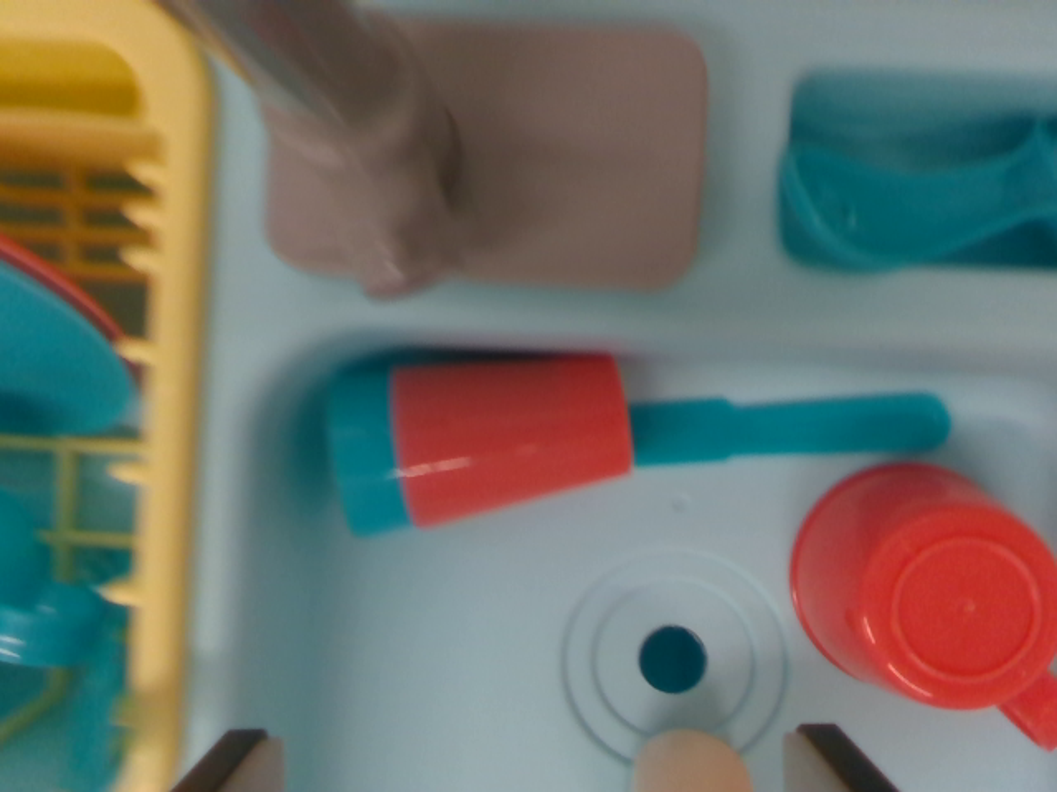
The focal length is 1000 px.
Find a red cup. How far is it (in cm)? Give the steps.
Pixel: (922, 586)
Edge pixels: (906, 697), (981, 493)
Apparent size = sqrt((981 - 906)^2 + (697 - 493)^2) = 217 px
Real size ≈ 4.9 cm
Distance from the camera = focal length * real size / apparent size = 1000 * 4.9 / 217 = 22.6 cm
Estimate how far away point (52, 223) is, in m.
0.249
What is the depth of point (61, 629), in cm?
23.3
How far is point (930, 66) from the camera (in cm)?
20.5
